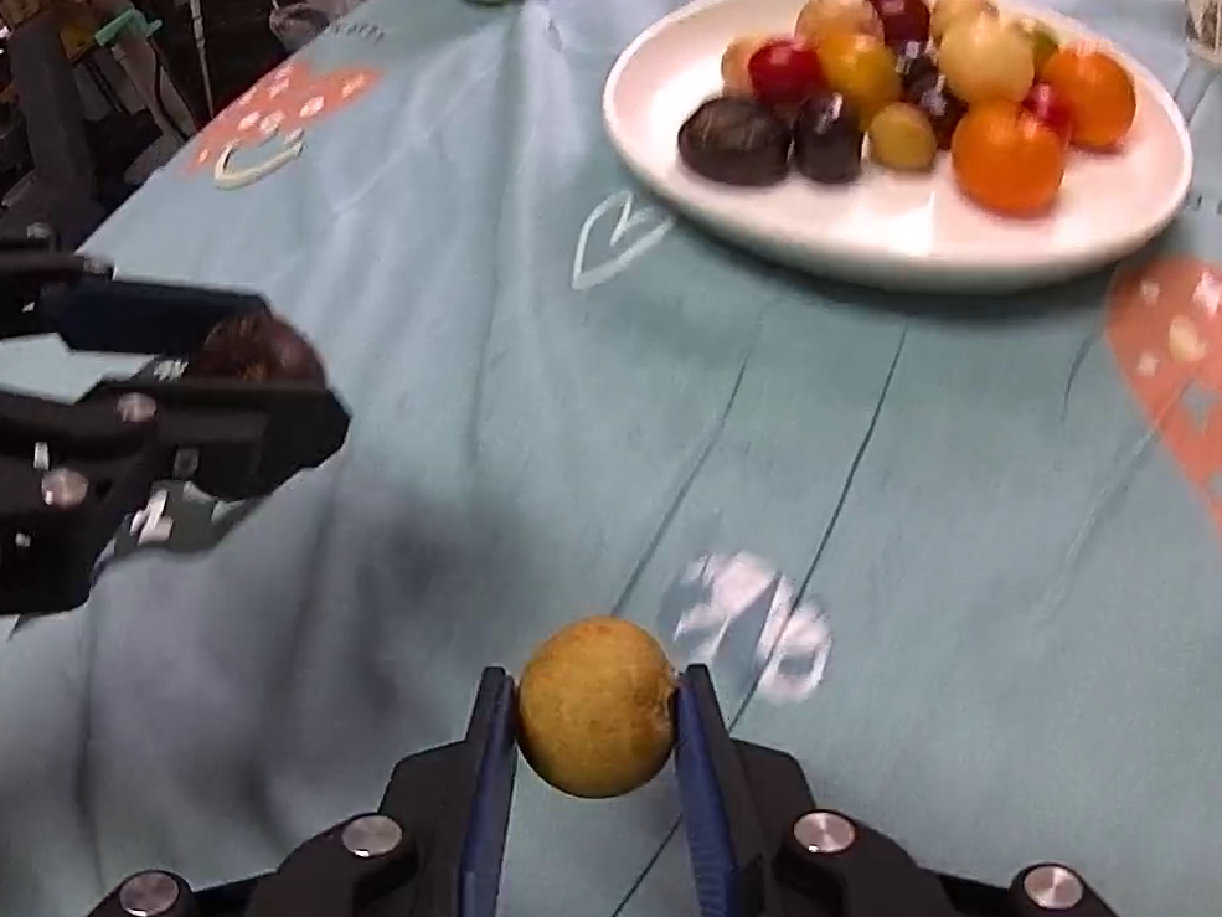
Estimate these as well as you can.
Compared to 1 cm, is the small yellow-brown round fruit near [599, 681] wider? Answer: yes
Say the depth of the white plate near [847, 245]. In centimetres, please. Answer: about 21.3 cm
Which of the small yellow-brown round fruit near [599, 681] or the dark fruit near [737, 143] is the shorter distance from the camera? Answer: the small yellow-brown round fruit
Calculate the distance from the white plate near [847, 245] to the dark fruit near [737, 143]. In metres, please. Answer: about 0.081 m
